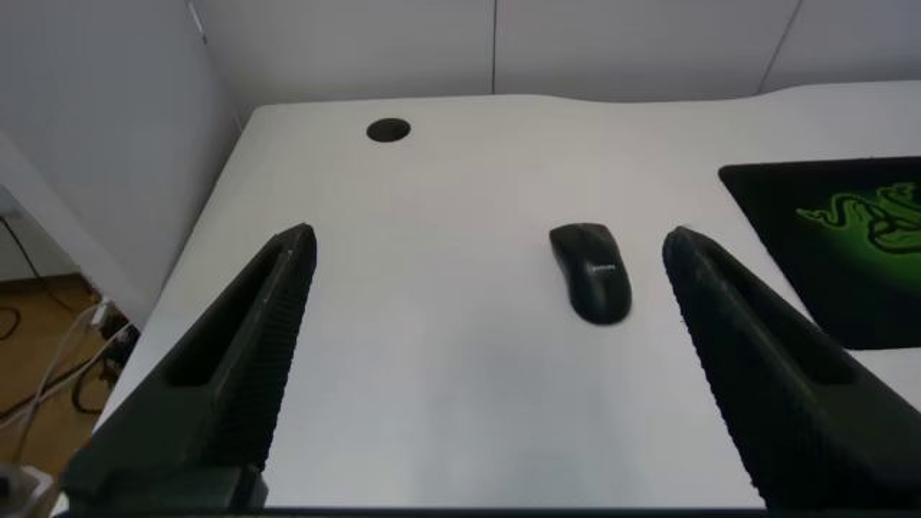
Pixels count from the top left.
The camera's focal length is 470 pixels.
Q: Can you tell how far the mouse at (x=583, y=243) is from the camera (centimetres)?
A: Approximately 42 cm
Q: Would the mouse at (x=583, y=243) make it through a 3 cm-wide passage? Yes or no?
A: No
Q: Estimate the actual length of the mouse at (x=583, y=243). Report lengths in centimetres.
A: Approximately 10 cm
